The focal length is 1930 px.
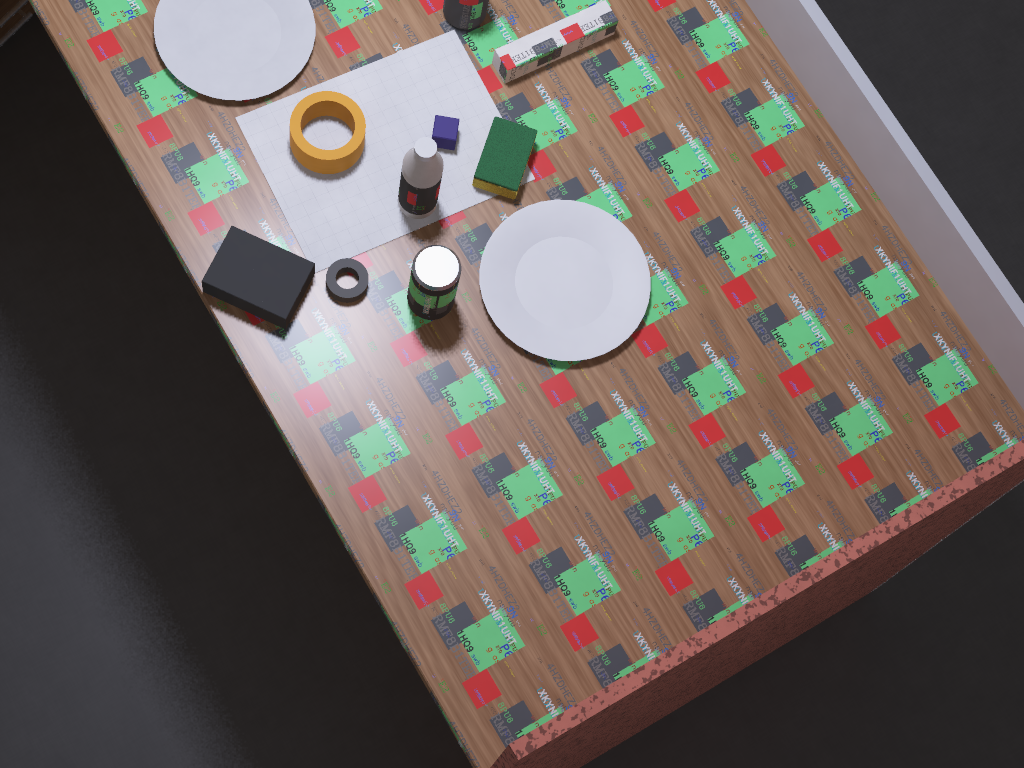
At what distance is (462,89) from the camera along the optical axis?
2.796 m

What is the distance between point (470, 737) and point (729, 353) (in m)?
0.650

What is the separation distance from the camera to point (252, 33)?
9.135 feet

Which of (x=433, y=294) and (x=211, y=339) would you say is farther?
(x=211, y=339)

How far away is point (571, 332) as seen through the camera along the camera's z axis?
8.835ft

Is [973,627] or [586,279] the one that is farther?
[973,627]

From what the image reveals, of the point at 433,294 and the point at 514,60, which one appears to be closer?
the point at 433,294

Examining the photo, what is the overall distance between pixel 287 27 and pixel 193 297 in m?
0.958

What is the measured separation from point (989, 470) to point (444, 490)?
0.730 metres

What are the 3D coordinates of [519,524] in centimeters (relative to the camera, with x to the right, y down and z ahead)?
(1.0, 18.9, 260.5)

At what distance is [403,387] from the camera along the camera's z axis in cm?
264.7

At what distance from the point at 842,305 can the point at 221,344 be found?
1.328 meters

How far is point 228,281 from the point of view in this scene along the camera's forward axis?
2.623m

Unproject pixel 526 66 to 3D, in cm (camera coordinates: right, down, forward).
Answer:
(2.1, -45.8, 279.1)

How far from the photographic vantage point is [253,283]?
2.626 meters

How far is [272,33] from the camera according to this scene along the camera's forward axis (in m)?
2.788

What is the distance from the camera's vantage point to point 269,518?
11.554ft

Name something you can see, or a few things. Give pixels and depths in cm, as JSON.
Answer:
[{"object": "can", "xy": [433, 282], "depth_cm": 256.9}, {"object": "sponge", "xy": [504, 157], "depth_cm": 273.1}]
